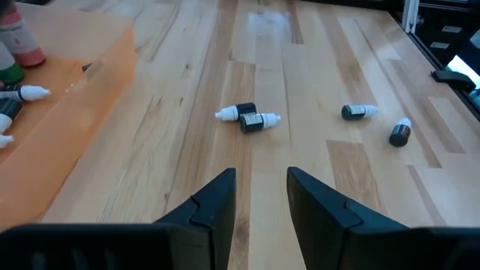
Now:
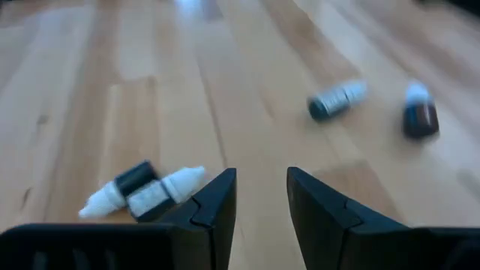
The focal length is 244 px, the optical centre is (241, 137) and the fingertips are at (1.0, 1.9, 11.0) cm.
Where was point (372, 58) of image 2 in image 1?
[387, 95]
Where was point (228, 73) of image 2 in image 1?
[299, 78]
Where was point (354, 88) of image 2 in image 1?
[370, 108]
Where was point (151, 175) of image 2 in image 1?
[254, 110]
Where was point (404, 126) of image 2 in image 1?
[390, 136]
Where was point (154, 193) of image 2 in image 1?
[256, 117]
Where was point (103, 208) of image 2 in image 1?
[229, 116]
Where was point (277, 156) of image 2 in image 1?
[318, 130]
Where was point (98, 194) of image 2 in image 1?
[226, 109]
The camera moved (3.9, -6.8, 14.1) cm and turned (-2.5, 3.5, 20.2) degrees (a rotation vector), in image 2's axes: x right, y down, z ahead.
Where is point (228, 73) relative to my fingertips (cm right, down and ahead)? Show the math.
Same point in image 1: (299, 78)
Lens distortion: small
Corrected for the turn = (299, 78) rotated by (2.5, -3.5, -20.2) degrees = (259, 54)
Shift in x = 259 - 228 = 31 px
Pixels from centre = 259 - 241 = 18 px
Depth = (focal length * move right - pixels from centre * move ahead) / shift = (244 * 3.9 - 18 * 14.1) / 31 = (951.6 - 253.8) / 31 = 697.8 / 31 = 22.5 cm
Right of the camera = (x - centre x) * depth / focal length = (228 - 241) * 22.5 / 244 = -1.2 cm
Down from the camera = (y - centre y) * depth / focal length = (73 - 137) * 22.5 / 244 = -5.9 cm
Offset = (right, down, depth) - fingertips = (-1.2, -5.9, 22.5) - (1.0, 1.9, 11.0) = (-2.2, -7.8, 11.5) cm
Would the fingertips close on that exact spot? no
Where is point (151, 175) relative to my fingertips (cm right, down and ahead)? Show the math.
Same point in image 1: (254, 110)
Lens distortion: small
Corrected for the turn = (254, 110) rotated by (2.5, -3.5, -20.2) degrees = (227, 99)
Shift in x = 227 - 151 = 76 px
Pixels from centre = 227 - 241 = -14 px
Depth = (focal length * move right - pixels from centre * move ahead) / shift = (244 * 3.9 - (-14) * 14.1) / 76 = (951.6 - (-197.4)) / 76 = 1149 / 76 = 15.1 cm
Right of the camera = (x - centre x) * depth / focal length = (151 - 241) * 15.1 / 244 = -5.6 cm
Down from the camera = (y - centre y) * depth / focal length = (175 - 137) * 15.1 / 244 = 2.4 cm
Offset = (right, down, depth) - fingertips = (-5.6, 2.4, 15.1) - (1.0, 1.9, 11.0) = (-6.6, 0.5, 4.1) cm
Would the fingertips close on that exact spot? no
